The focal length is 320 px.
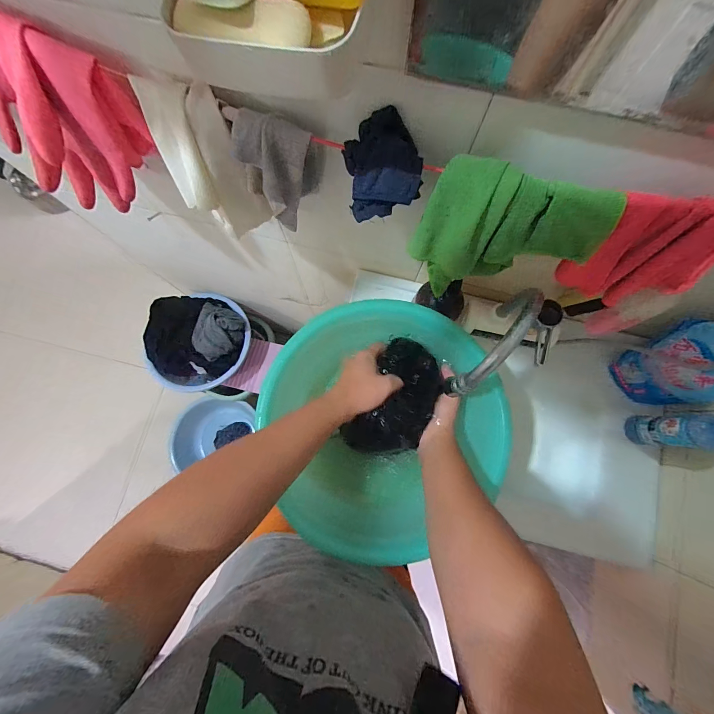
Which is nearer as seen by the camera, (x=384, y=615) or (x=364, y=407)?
(x=384, y=615)

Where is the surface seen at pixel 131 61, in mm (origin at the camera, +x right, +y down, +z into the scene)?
(-218, -285, 308)

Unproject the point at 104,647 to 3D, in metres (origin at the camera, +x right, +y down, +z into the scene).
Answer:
(-0.151, 0.173, 0.190)

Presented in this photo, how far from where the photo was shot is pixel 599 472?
21.69 inches

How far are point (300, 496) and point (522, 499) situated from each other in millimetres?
467

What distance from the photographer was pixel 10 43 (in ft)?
0.924

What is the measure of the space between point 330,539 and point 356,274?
44.8 centimetres

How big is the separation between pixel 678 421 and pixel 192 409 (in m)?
1.308

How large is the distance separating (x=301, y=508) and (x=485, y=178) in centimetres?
43.2

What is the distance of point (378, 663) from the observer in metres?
0.265

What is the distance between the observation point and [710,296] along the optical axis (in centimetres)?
50.6

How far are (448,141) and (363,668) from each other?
0.464 m

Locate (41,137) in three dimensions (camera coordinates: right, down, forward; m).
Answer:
(-0.322, -0.224, 0.325)

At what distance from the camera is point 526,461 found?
2.134ft

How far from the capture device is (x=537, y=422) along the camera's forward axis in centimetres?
64.6

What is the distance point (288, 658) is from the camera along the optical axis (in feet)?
0.811

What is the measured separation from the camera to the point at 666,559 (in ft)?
1.652

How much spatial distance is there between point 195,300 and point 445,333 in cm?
79.0

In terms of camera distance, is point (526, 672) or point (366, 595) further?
point (366, 595)

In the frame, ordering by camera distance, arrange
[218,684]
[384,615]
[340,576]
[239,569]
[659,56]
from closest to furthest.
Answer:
[218,684], [384,615], [340,576], [239,569], [659,56]

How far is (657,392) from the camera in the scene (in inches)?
20.80

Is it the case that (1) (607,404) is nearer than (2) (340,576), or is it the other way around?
(2) (340,576)

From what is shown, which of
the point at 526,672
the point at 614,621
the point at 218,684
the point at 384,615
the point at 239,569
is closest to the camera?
the point at 218,684
